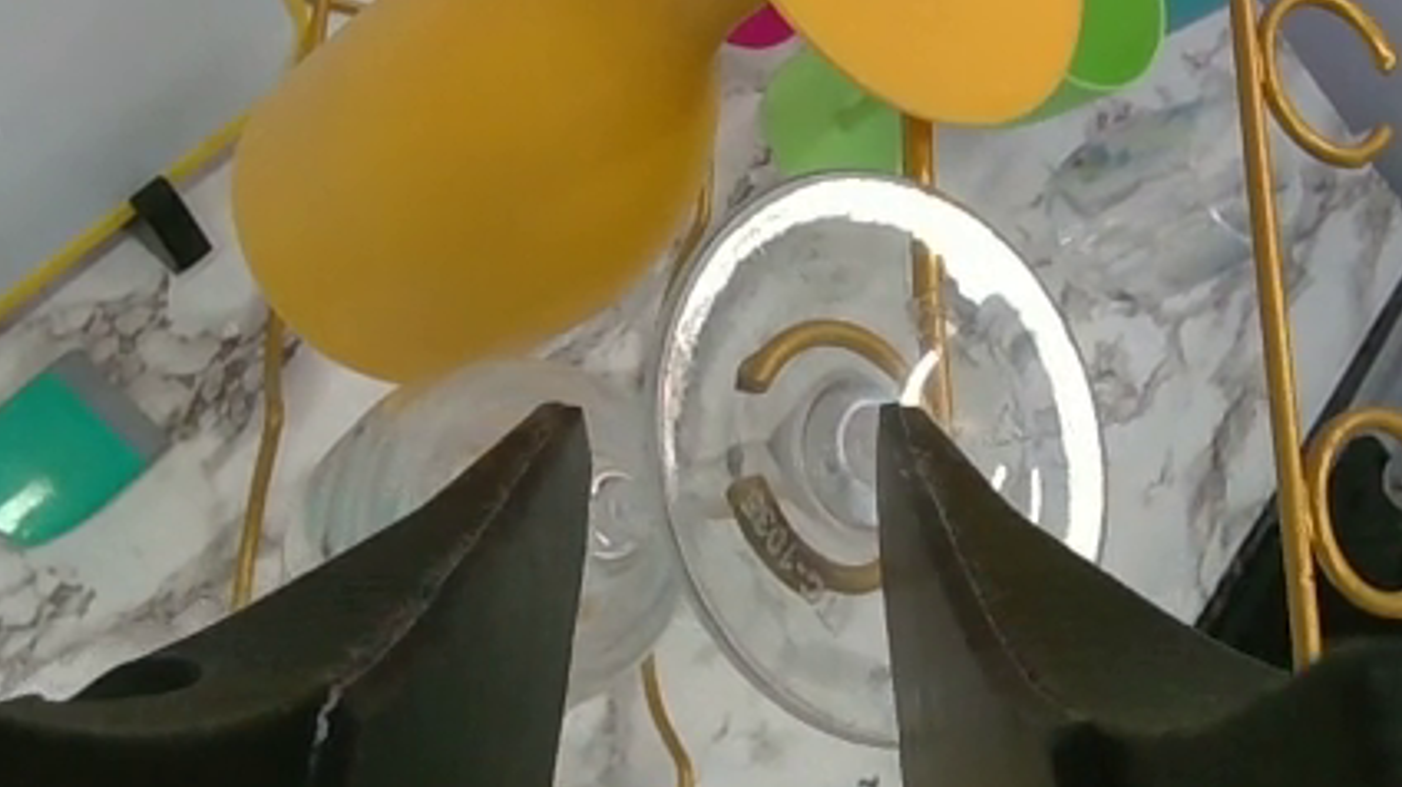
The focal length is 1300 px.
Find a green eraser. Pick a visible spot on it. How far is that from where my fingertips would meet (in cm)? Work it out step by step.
Where the fingertips would meet: at (732, 435), depth ≈ 14.9 cm
Green eraser: at (71, 438), depth ≈ 39.4 cm
Ahead = object depth - fingertip depth = 39.4 - 14.9 = 24.5 cm
Right of the fingertips ≈ -21.4 cm
Down from the fingertips ≈ 3.2 cm
Straight-line distance = sqrt(ahead^2 + right^2 + down^2) = sqrt(24.5^2 + (-21.4)^2 + 3.2^2) = 32.7 cm
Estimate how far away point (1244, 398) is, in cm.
70.0
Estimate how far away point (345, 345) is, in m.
0.268
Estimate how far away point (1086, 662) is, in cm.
7.6
